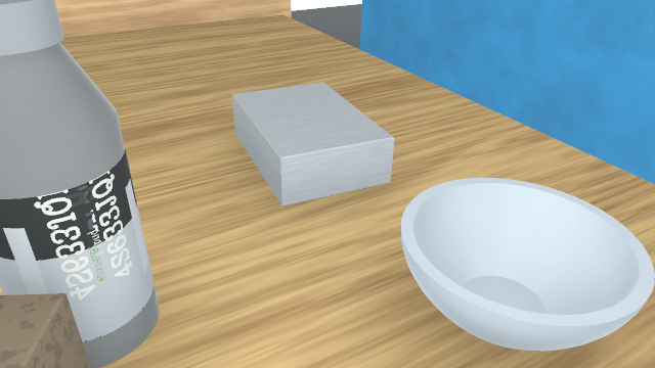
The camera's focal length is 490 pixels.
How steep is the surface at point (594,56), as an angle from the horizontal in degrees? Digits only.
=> 90
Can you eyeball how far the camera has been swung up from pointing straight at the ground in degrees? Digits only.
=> 59
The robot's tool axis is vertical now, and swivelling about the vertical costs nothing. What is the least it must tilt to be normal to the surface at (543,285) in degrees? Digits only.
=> 42
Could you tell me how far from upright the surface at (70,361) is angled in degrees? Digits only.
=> 0
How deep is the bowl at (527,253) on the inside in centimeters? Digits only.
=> 3.6
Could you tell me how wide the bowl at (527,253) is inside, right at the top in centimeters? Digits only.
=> 8.3
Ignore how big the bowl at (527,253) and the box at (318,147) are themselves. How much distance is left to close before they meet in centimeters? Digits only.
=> 6.7
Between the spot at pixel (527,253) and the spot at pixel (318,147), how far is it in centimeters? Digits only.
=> 12.1
